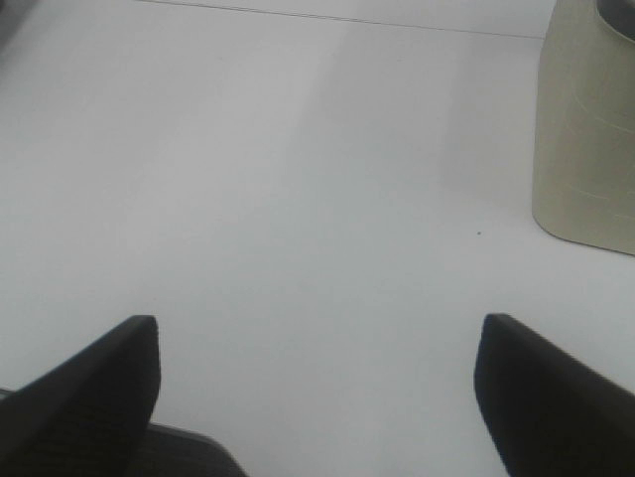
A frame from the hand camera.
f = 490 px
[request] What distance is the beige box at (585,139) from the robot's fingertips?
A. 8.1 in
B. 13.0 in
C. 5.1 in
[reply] B.
